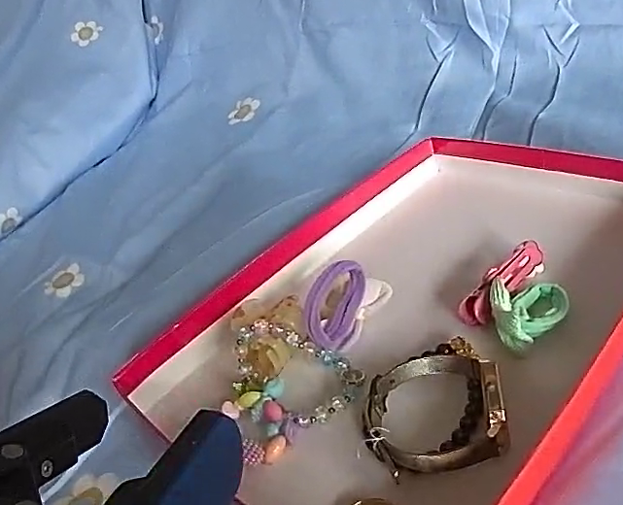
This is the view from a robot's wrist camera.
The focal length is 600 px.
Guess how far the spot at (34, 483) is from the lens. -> 14.5 cm
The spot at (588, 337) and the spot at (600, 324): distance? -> 1.0 cm
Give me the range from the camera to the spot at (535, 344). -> 26.2 cm
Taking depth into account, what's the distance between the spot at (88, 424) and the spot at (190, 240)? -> 32.3 cm
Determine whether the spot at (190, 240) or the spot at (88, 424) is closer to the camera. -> the spot at (88, 424)
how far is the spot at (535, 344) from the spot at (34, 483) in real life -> 21.8 cm
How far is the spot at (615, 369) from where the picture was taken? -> 22.8 cm
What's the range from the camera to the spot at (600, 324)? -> 25.6 cm
